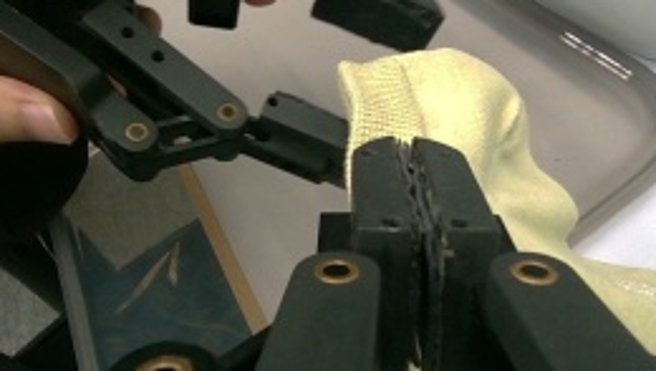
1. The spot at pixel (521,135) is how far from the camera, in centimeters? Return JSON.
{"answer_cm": 13.2}
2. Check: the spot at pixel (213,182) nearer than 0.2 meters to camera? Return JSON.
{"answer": false}
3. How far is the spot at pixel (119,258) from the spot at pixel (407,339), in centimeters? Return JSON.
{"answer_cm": 18.9}
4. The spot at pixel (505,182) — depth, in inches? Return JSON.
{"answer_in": 4.9}
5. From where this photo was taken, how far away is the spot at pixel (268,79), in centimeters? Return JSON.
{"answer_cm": 27.1}
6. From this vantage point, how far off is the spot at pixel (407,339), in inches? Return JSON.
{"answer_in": 3.2}
